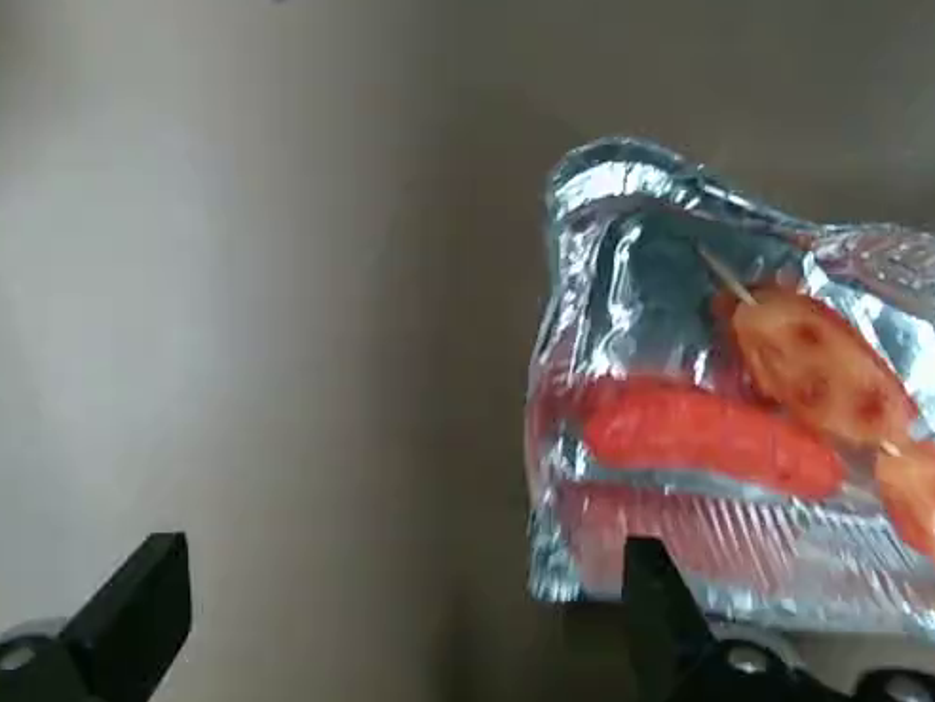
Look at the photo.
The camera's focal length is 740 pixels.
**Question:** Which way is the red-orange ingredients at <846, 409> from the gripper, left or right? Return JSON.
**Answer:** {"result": "right"}

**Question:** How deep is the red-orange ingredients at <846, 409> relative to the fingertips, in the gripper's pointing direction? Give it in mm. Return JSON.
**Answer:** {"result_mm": 86}

